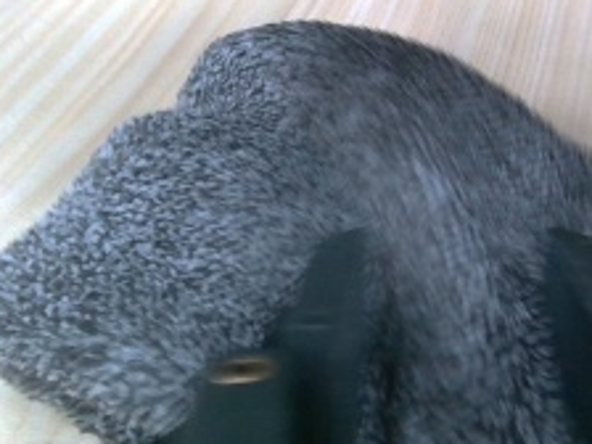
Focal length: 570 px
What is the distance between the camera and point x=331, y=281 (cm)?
Roughly 8.4 cm from the viewpoint.
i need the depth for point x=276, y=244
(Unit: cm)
Close to 10.4 cm.
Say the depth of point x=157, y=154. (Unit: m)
Roughly 0.118 m.
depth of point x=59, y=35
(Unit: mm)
That's 207 mm.
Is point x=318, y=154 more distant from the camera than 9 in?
no
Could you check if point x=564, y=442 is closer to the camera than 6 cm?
no
